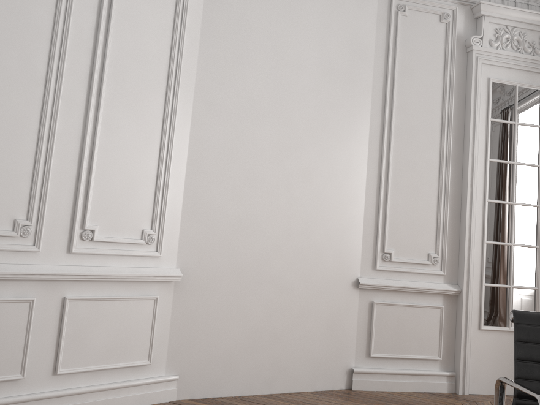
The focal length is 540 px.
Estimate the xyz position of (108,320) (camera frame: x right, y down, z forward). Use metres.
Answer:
(-0.93, 0.68, 3.15)

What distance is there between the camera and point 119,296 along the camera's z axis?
3195 millimetres

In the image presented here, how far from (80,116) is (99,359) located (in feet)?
4.52

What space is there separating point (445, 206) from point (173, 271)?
225 cm

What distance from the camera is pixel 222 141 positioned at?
12.0ft

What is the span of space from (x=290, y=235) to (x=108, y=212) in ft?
4.35

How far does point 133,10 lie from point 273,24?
42.0 inches

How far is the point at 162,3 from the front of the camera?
11.0 ft

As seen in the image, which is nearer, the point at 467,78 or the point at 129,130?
the point at 129,130

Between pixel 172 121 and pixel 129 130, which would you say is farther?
pixel 172 121

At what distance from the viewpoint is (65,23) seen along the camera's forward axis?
292 centimetres

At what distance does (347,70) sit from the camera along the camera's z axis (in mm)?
4161

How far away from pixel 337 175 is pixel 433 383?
5.74ft

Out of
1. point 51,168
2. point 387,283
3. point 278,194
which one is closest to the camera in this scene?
point 51,168

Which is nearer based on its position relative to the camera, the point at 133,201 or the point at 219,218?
the point at 133,201

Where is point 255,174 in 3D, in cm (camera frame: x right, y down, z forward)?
(-10, -19, 376)

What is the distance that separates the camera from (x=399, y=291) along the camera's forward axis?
425 centimetres

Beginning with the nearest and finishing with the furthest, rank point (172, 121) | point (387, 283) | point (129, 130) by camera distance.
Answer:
point (129, 130) < point (172, 121) < point (387, 283)

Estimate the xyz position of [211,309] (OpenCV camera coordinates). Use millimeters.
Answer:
(-386, 700, 3594)

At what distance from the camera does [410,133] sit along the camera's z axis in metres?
4.33

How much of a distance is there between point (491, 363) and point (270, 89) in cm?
273

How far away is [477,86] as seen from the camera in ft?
14.4

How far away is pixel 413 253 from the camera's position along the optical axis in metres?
4.29
